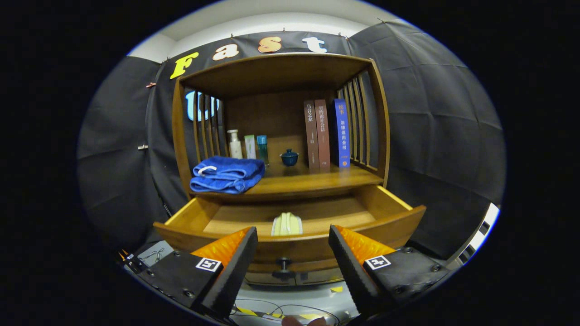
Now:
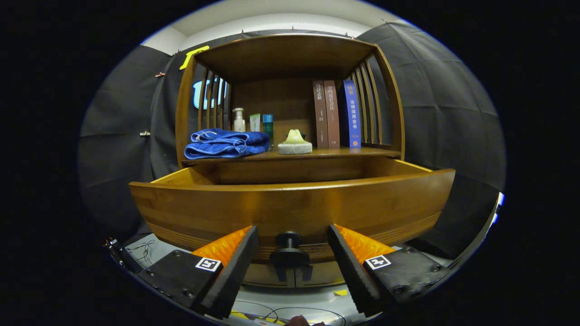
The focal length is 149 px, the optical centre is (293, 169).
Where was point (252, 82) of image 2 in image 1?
[243, 98]
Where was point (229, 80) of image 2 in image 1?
[221, 97]
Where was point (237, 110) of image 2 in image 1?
[232, 132]
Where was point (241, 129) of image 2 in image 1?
[237, 152]
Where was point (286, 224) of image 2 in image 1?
[280, 255]
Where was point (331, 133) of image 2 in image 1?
[322, 155]
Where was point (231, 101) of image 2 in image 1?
[225, 117]
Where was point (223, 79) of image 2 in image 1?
[214, 98]
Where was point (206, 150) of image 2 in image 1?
[210, 184]
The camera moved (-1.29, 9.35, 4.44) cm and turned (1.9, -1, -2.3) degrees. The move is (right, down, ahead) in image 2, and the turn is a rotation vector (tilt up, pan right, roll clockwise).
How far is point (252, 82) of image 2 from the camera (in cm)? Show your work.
In image 1: (243, 98)
Lens distortion: too large to triangulate
Depth ≈ 54.5 cm
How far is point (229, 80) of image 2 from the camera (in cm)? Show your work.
In image 1: (221, 97)
Lens distortion: too large to triangulate
Depth ≈ 49.2 cm
